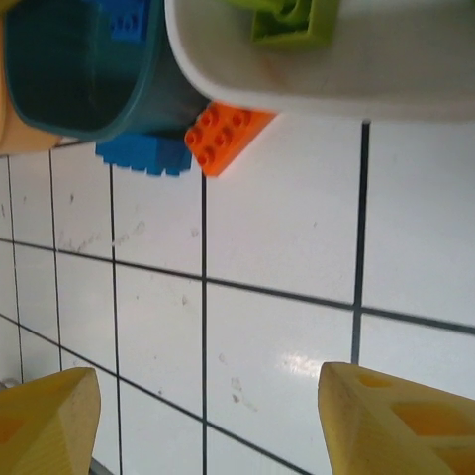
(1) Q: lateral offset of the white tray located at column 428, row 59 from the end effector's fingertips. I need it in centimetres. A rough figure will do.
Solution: 9 centimetres right.
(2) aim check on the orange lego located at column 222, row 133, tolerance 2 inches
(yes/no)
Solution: Yes.
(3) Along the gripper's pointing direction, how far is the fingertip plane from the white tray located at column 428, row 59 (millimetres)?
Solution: 107 millimetres.
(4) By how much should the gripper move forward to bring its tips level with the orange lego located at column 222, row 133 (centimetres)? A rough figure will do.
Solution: 15 centimetres.
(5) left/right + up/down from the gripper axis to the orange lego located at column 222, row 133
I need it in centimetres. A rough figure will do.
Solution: 1 centimetre right, 3 centimetres up.
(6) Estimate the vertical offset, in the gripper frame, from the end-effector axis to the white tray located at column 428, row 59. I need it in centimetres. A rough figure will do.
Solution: Shift 7 centimetres up.
